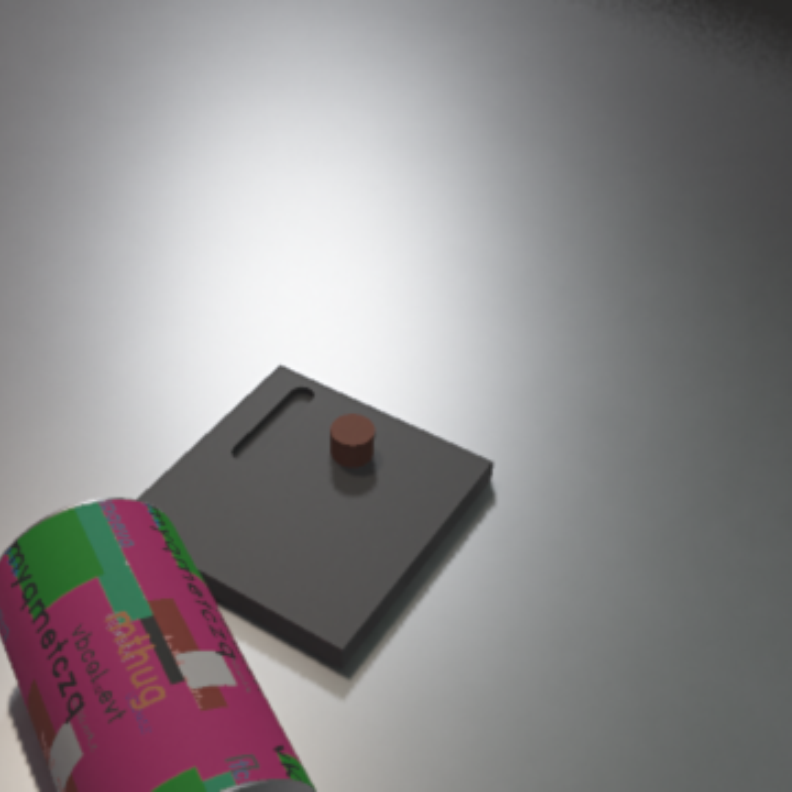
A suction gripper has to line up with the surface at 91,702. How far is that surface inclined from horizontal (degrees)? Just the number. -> 32
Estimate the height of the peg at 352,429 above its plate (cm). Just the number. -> 1.2
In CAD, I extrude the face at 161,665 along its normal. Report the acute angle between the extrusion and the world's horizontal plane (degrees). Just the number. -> 83
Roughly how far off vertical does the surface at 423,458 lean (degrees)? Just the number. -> 90
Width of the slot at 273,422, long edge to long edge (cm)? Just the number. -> 1.0
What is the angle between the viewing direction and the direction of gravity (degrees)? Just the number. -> 47
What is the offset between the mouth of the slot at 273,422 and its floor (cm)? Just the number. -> 0.4
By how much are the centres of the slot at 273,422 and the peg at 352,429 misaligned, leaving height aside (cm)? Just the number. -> 3.5
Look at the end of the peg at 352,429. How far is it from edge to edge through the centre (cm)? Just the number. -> 1.7
